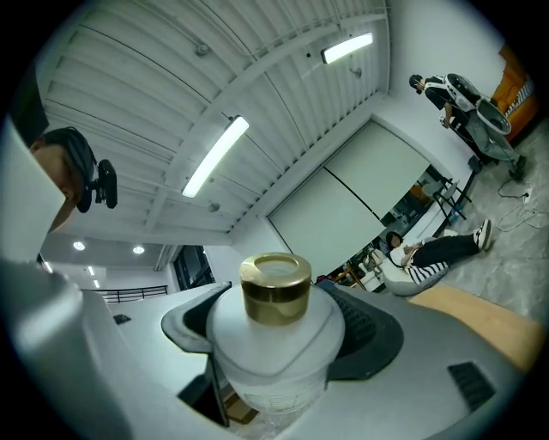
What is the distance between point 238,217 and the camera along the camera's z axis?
308.3 centimetres

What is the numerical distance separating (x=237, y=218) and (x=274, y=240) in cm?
108.9

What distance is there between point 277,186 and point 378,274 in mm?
2573

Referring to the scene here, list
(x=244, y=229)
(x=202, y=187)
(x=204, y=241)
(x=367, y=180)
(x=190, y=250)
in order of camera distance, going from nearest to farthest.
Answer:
(x=202, y=187)
(x=367, y=180)
(x=204, y=241)
(x=244, y=229)
(x=190, y=250)

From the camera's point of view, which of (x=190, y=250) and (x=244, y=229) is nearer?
(x=244, y=229)

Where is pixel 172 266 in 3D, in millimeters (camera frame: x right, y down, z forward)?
(-5147, 2287, 5185)

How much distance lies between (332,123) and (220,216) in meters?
3.13

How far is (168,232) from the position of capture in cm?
195.0

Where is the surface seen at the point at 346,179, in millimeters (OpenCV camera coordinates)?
(1421, -839, 2360)

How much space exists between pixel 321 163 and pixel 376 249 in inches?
79.95

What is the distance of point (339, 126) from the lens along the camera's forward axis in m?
2.28

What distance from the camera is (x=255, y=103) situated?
1.32 m

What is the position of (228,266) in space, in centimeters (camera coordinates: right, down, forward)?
(-130.4, 125.2, 327.2)

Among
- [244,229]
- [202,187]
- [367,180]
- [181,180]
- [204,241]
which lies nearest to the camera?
[181,180]

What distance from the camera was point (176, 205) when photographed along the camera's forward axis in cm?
183.1

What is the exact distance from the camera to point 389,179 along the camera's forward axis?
1.95 metres

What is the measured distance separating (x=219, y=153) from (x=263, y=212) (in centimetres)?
176.3

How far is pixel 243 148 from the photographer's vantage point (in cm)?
177.6

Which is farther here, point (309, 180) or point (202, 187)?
point (309, 180)

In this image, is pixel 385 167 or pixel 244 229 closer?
pixel 385 167

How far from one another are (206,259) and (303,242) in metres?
3.60

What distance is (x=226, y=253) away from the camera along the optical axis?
3.38 m

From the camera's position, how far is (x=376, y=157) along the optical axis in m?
2.10
